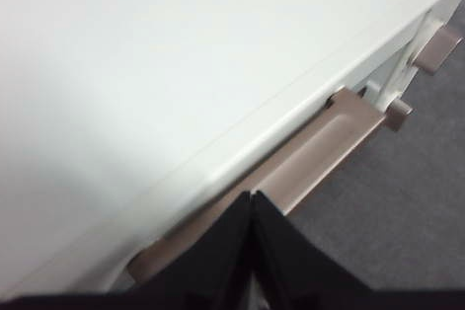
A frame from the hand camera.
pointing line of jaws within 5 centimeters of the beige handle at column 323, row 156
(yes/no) Yes
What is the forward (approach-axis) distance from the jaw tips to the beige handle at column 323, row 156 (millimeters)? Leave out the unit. 75
